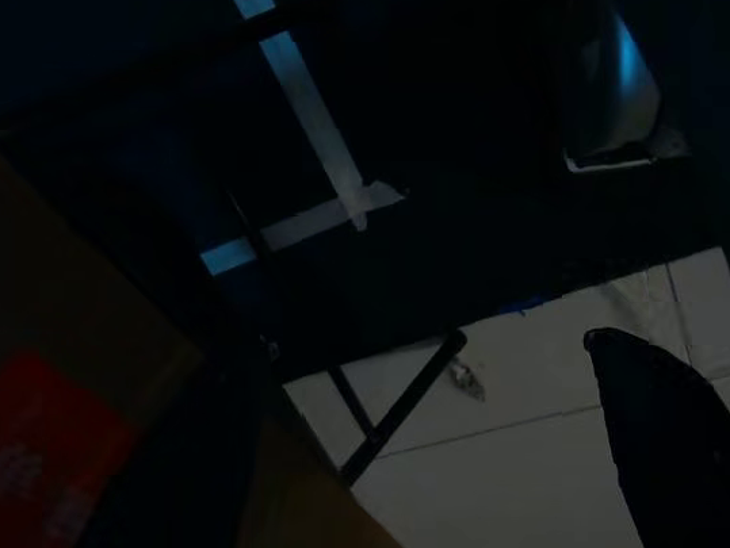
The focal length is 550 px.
Question: Pixel (309, 83) is how far from the camera? Round it.
Answer: approx. 58 cm

Question: Pixel (333, 374) is how far from the camera? Round it.
Answer: approx. 71 cm

Question: Pixel (346, 175) is how far from the camera? Round it.
Answer: approx. 62 cm

Question: Pixel (592, 306) is how far from the camera? Round it.
Answer: approx. 63 cm

Question: Pixel (351, 214) is how far from the camera? Round it.
Answer: approx. 63 cm

Question: Pixel (354, 202) is how far from the camera? Round it.
Answer: approx. 63 cm

Question: I need the actual distance from pixel (592, 306) to pixel (354, 202), not the on-screen one. Round it.
Answer: approx. 30 cm

